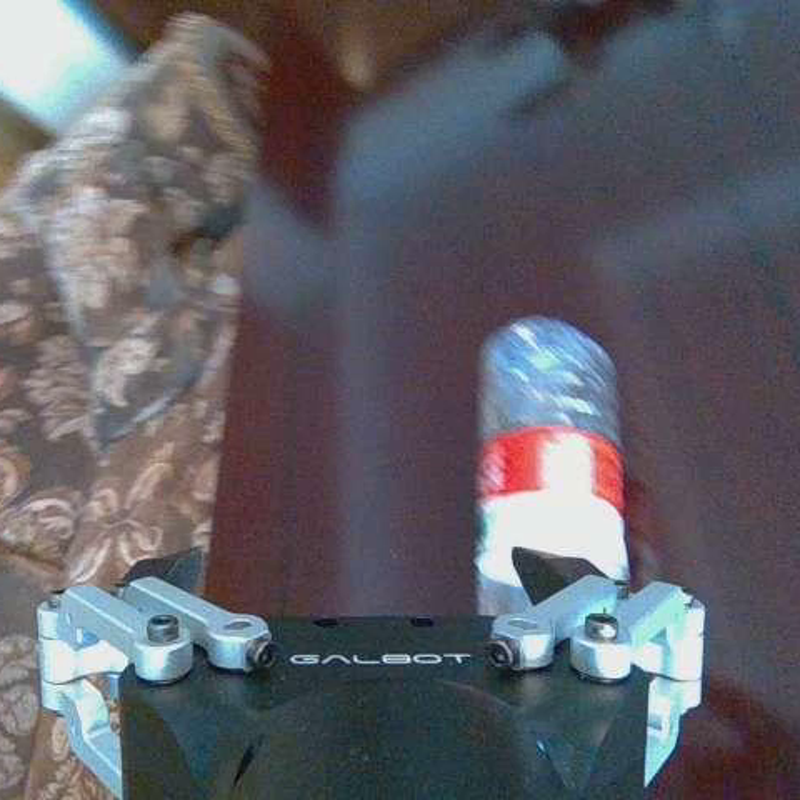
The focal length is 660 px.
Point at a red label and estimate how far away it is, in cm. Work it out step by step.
Pixel: (529, 459)
Endpoints: (480, 459), (623, 471)
Size in the image = √((623 - 480)² + (471 - 459)²) = 144 px
Actual size ≈ 6.3 cm
Distance = focal length × actual size / size in the image = 660 × 6.3 / 144 = 28.9 cm
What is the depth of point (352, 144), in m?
0.60
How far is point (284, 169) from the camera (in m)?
0.65
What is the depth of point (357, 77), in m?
0.64
